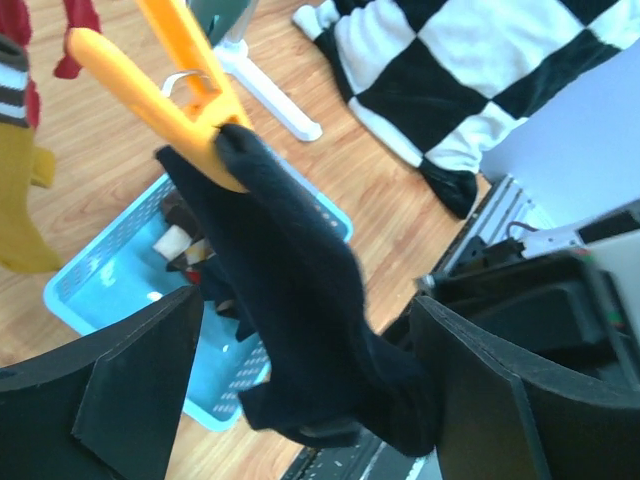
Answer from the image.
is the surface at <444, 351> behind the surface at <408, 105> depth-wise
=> No.
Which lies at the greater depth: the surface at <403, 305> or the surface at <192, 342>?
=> surface at <403, 305>
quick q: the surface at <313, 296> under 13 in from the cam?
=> Yes.
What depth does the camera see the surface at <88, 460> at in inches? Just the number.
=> 2.9
